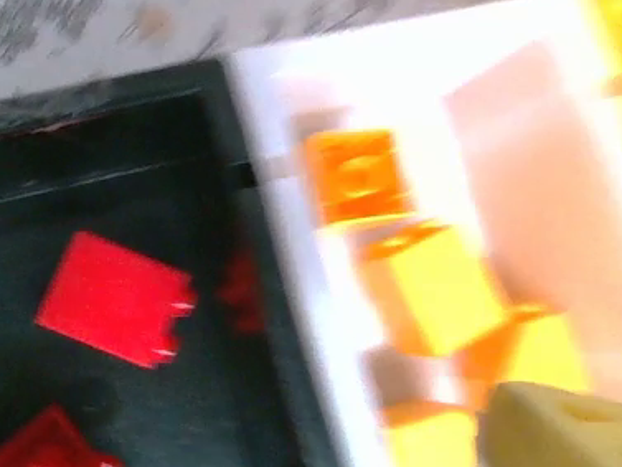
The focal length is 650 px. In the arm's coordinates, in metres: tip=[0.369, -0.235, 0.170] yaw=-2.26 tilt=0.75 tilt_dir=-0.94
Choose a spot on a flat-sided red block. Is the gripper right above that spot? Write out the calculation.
Flat-sided red block: pixel (117, 301)
Spot straight below the gripper: (135, 381)
Error right in the image ≈ -0.010 m
Error up in the image ≈ 0.026 m
Image right, in the arm's axes = (cos(yaw), sin(yaw)) = (cos(-2.26), sin(-2.26)) = (-0.636, -0.772)
Image up, in the arm's axes = (-sin(yaw), cos(yaw)) = (0.772, -0.636)
Move = error right × image right + error up × image up = -0.010 × (-0.636, -0.772) + 0.026 × (0.772, -0.636) = (0.026, -0.009) m
Target = tip + move = (0.369, -0.235) + (0.026, -0.009) = (0.395, -0.244) m
Length of the move = √(0.026² + (-0.009)²) = 0.028 m
Lined up (within 0.02 m)? 0.028 ≥ 0.02, so no
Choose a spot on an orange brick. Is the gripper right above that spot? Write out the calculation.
Orange brick: pixel (436, 297)
Spot straight below the gripper: (135, 381)
Error right in the image ≈ 0.101 m
Error up in the image ≈ 0.027 m
Image right, in the arm's axes = (cos(yaw), sin(yaw)) = (cos(-2.26), sin(-2.26)) = (-0.636, -0.772)
Image up, in the arm's axes = (-sin(yaw), cos(yaw)) = (0.772, -0.636)
Move = error right × image right + error up × image up = 0.101 × (-0.636, -0.772) + 0.027 × (0.772, -0.636) = (-0.043, -0.095) m
Target = tip + move = (0.369, -0.235) + (-0.043, -0.095) = (0.326, -0.330) m
Length of the move = √((-0.043)² + (-0.095)²) = 0.104 m
Lined up (within 0.02 m)? 0.104 ≥ 0.02, so no
